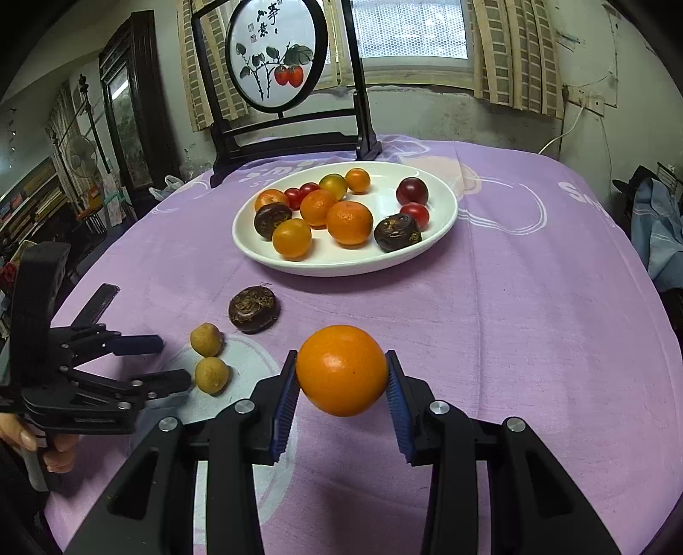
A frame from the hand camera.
Which one is deeper in the image, the red tomato at (413, 208) or the orange fruit at (342, 372)?
The red tomato, it's more distant.

0.7 in wide hole, the orange fruit at (342, 372) pass or not
Return a boolean.
false

The large orange at (316, 203) vs the white oval plate, which is nearer the lens?
It's the white oval plate.

